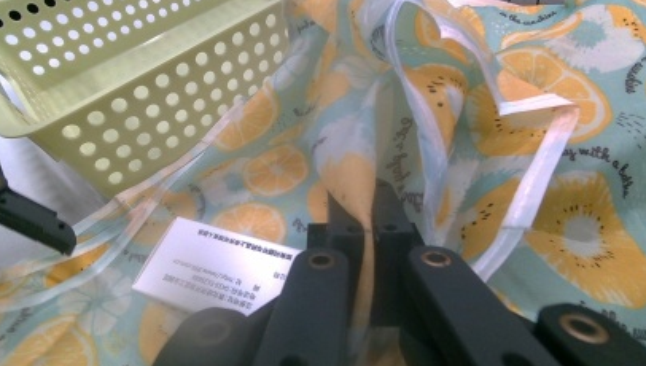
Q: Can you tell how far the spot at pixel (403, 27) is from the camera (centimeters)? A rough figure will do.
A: Approximately 12 cm.
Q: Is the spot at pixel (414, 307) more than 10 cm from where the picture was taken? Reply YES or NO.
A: NO
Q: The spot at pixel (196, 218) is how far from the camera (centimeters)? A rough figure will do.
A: The depth is 24 cm.
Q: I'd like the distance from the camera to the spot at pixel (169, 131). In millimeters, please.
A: 247 mm from the camera.
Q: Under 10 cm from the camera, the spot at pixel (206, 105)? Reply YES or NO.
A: NO
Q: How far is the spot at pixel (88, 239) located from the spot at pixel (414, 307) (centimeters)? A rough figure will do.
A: I'd say 24 cm.
